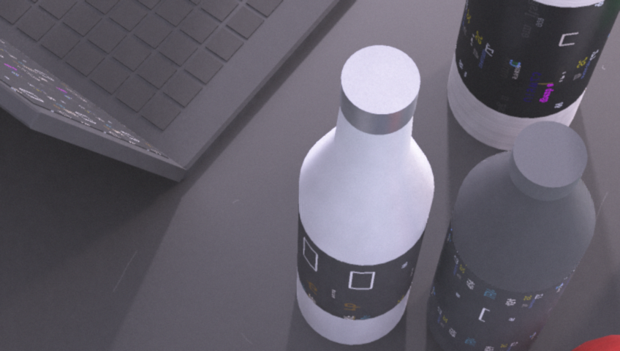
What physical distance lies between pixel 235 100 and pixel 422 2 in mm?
134

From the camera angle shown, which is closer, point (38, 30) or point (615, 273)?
point (615, 273)

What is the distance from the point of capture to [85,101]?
2.305ft

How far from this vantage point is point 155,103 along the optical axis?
72.9 centimetres

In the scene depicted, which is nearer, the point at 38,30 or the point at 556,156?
the point at 556,156

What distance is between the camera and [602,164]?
2.400 ft

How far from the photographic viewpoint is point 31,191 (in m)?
0.718

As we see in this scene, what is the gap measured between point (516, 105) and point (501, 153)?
12.1cm

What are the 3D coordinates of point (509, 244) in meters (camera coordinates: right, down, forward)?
(0.085, 0.029, 0.549)

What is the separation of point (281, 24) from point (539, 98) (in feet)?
0.539

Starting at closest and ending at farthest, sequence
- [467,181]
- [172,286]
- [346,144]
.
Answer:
[346,144]
[467,181]
[172,286]

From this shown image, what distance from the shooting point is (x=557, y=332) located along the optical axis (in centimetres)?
68.8

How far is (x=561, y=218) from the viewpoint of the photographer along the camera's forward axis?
0.540 meters

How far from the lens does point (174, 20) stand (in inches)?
29.63

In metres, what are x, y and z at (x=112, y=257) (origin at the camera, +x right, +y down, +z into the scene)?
(-0.108, 0.044, 0.702)

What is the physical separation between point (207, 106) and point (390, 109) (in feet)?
0.864

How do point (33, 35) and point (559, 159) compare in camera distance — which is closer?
point (559, 159)

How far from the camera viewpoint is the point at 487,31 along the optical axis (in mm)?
647

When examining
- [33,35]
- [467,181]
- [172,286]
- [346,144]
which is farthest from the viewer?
[33,35]

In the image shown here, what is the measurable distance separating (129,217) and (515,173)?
0.871 ft

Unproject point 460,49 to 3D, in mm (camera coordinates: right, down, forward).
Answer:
(81, -68, 696)

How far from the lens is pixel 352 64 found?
490mm

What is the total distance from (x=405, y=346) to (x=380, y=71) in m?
0.235
